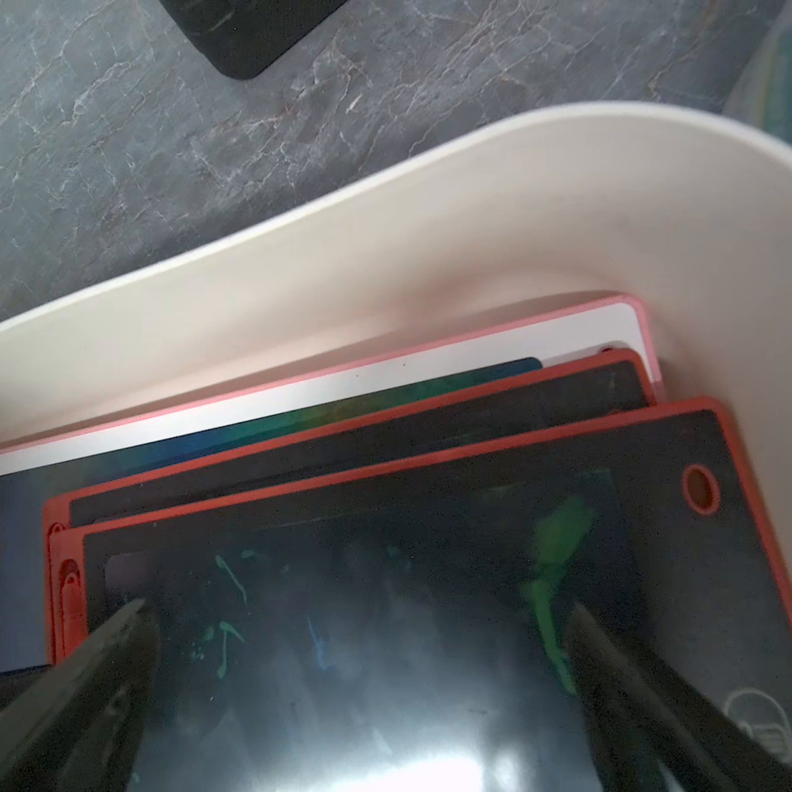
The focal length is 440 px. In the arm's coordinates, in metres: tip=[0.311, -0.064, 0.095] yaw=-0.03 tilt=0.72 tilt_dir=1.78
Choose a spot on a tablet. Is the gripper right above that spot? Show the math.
Tablet: at (11, 480)
Going straight down, the gripper lands at: (400, 591)
Offset right in the image ≈ -0.179 m
Offset up in the image ≈ 0.035 m
Image right, in the arm's axes = (cos(yaw), sin(yaw)) = (cos(-0.03), sin(-0.03)) = (1.000, -0.030)
Image up, in the arm's axes = (-sin(yaw), cos(yaw)) = (0.030, 1.000)
Move = offset right × image right + offset up × image up = -0.179 × (1.000, -0.030) + 0.035 × (0.030, 1.000) = (-0.178, 0.040) m
New position = tip + move = (0.311, -0.064) + (-0.178, 0.040) = (0.133, -0.024) m
Length of the move = √((-0.178)² + 0.040²) = 0.182 m
Lined up (within 0.02 m)? 0.182 ≥ 0.02, so no
